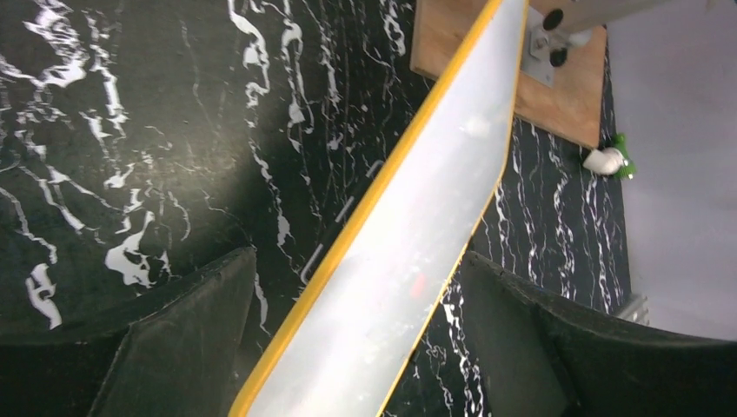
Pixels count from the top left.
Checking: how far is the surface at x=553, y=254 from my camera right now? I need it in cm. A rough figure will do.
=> approx. 61 cm
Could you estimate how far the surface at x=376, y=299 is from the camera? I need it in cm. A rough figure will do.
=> approx. 25 cm
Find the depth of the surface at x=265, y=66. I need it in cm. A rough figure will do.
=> approx. 34 cm
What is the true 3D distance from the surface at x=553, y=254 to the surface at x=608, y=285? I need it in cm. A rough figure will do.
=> approx. 22 cm
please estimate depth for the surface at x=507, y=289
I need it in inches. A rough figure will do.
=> approx. 4 in
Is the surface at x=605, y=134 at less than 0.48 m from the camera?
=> no
